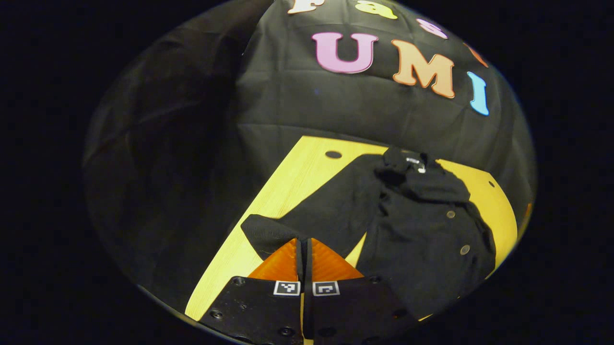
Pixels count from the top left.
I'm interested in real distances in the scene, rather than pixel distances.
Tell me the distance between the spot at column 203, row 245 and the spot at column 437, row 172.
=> 95 centimetres
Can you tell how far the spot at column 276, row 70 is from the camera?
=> 60 centimetres
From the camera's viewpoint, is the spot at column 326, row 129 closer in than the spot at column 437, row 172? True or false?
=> false
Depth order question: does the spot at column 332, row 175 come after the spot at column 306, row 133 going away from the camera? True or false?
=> false
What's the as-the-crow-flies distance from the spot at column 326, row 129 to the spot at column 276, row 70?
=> 45 centimetres
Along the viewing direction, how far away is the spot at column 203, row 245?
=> 46 centimetres
